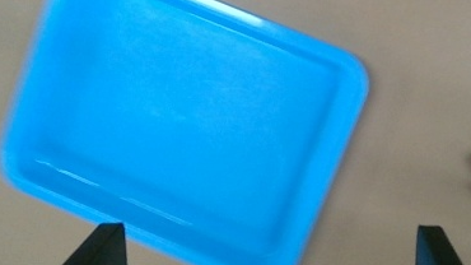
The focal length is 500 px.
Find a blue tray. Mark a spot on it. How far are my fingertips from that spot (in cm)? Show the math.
Where the fingertips would meet: pixel (270, 253), depth ≈ 16.4 cm
Blue tray: pixel (175, 115), depth ≈ 52.8 cm
Ahead = object depth - fingertip depth = 52.8 - 16.4 = 36.4 cm
Right of the fingertips ≈ -12.6 cm
Down from the fingertips ≈ -1.0 cm
Straight-line distance = sqrt(ahead^2 + right^2 + down^2) = sqrt(36.4^2 + (-12.6)^2 + (-1.0)^2) = 38.5 cm
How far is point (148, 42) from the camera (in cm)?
52.4
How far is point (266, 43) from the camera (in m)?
0.51
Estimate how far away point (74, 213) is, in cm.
51.8
